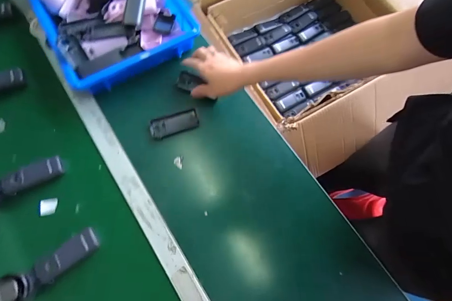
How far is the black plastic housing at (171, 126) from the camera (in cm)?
59.2
